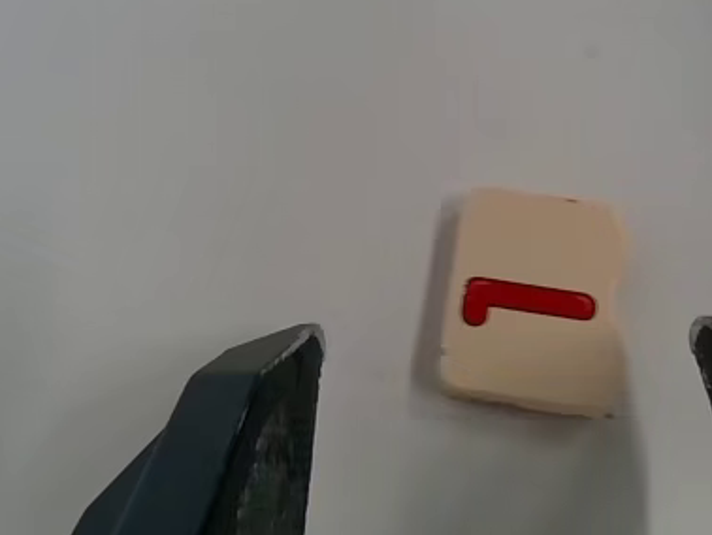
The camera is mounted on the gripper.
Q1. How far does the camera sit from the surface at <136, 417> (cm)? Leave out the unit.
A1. 11

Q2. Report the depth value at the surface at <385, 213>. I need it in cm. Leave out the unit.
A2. 12

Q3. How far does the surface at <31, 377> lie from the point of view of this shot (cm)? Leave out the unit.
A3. 12

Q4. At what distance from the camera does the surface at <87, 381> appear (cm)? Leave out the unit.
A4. 11

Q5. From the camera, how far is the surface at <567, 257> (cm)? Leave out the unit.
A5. 12

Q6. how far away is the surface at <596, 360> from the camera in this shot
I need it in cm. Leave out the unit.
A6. 11

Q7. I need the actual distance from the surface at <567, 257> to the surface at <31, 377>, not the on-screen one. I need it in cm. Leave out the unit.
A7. 8

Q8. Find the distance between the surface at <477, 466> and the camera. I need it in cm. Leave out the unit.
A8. 11

